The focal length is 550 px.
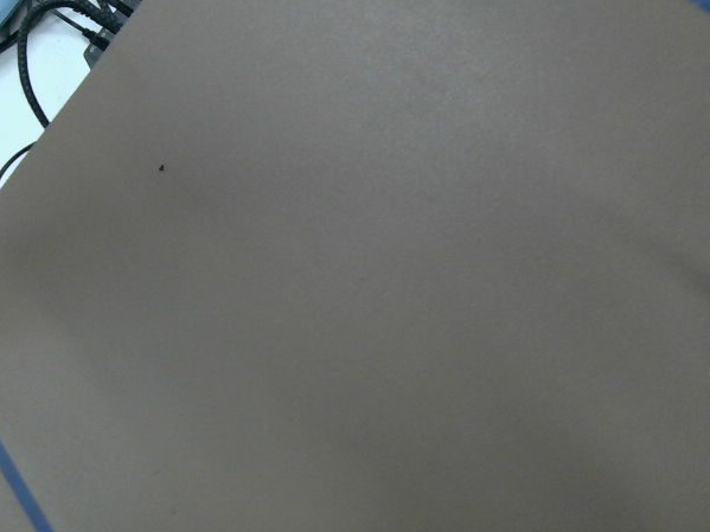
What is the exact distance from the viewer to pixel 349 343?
0.806 feet

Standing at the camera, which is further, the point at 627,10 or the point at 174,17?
the point at 174,17

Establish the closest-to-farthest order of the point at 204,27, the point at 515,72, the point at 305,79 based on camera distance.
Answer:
the point at 515,72 < the point at 305,79 < the point at 204,27

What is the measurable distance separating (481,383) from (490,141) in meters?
0.102

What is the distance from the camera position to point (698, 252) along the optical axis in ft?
0.679

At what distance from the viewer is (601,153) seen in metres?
0.221

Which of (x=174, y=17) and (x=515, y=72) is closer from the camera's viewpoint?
(x=515, y=72)

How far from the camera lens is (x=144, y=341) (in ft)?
0.923

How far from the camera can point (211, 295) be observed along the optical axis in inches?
10.67

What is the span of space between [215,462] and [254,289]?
0.086m

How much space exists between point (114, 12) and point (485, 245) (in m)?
0.297

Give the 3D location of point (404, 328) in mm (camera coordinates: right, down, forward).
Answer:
(22, 27, 238)

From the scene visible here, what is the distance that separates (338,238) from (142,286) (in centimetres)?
11.1

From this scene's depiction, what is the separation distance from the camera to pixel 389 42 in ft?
0.831

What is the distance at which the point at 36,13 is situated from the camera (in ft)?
1.311

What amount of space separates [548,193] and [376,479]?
0.464 ft

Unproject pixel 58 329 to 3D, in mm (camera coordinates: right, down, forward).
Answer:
(-163, 35, 300)

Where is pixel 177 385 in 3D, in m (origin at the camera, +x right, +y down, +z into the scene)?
(-0.089, 0.060, 0.273)

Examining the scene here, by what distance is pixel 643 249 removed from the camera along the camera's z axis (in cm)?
21.3

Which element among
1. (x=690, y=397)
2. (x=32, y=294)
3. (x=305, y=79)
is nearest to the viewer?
(x=690, y=397)

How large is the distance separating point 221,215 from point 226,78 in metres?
0.070

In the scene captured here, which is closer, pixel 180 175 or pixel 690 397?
pixel 690 397

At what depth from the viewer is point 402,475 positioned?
0.766 ft
